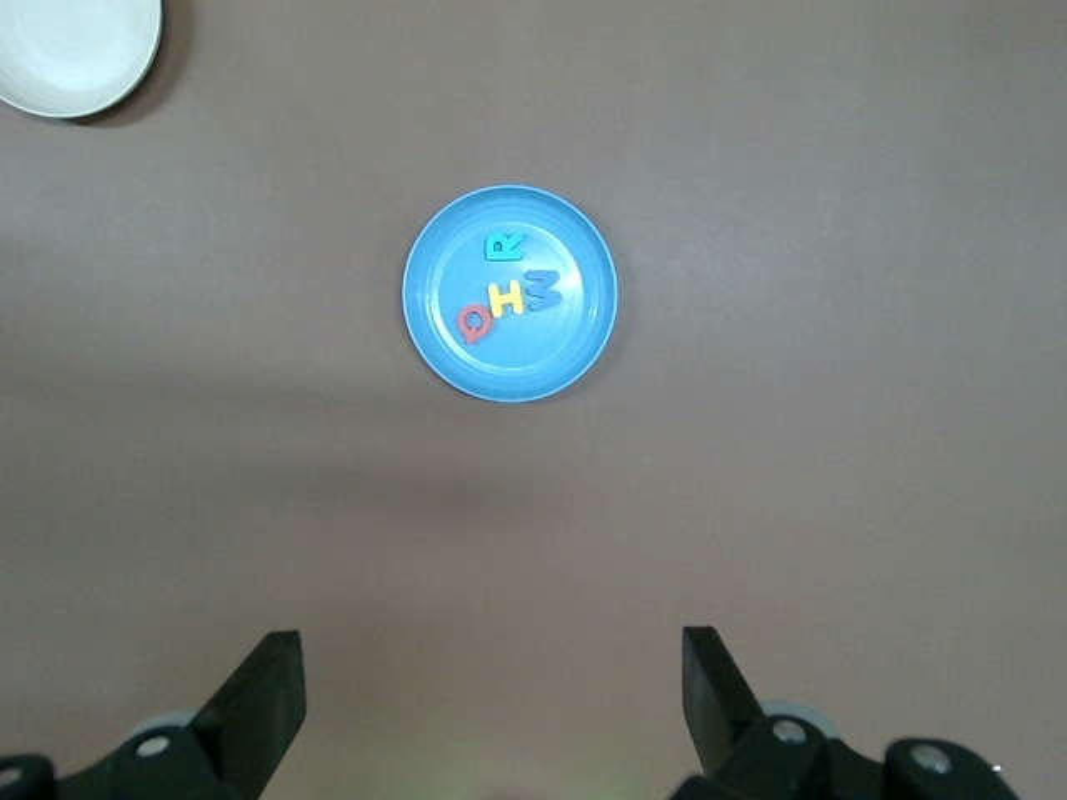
the blue plate at pixel (549, 360) width (real) (centimeters):
20
camera-to-blue plate at pixel (549, 360) distance (centimeters):
62
the cream plate at pixel (75, 50) camera range (centimeters):
60
